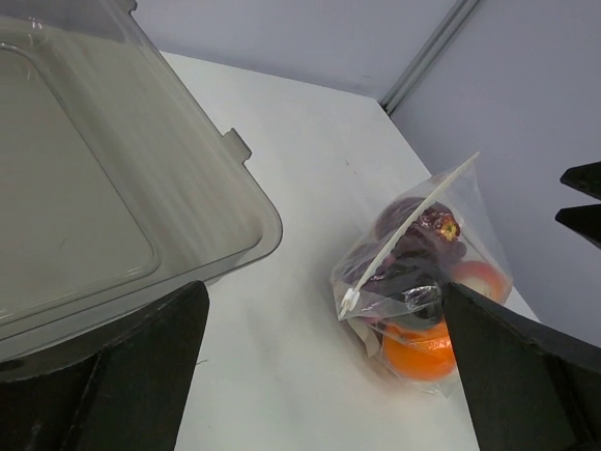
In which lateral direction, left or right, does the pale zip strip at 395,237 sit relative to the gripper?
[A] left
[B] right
[B]

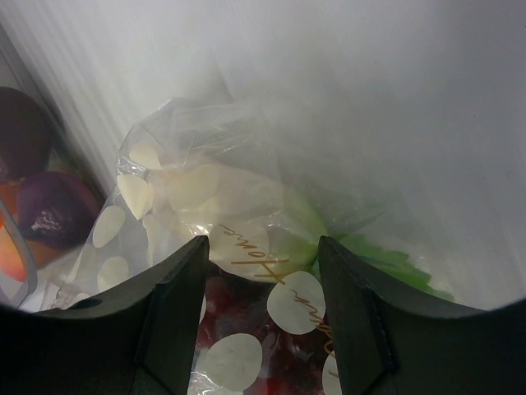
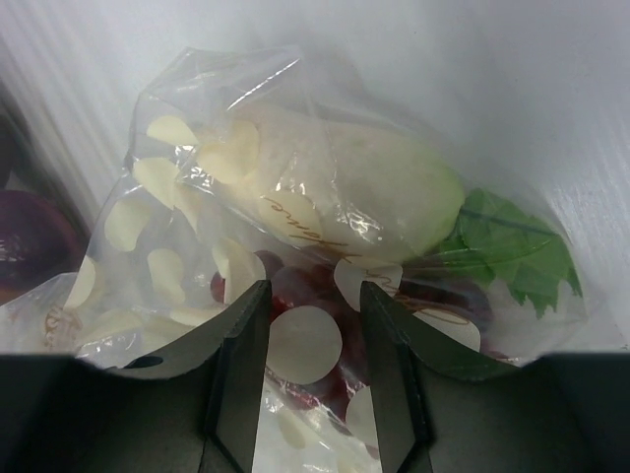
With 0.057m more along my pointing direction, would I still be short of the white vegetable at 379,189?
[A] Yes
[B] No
[B]

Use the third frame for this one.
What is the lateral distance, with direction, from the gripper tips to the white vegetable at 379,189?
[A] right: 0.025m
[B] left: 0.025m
[A]

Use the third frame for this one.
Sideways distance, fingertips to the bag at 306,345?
Left: 0.003m.

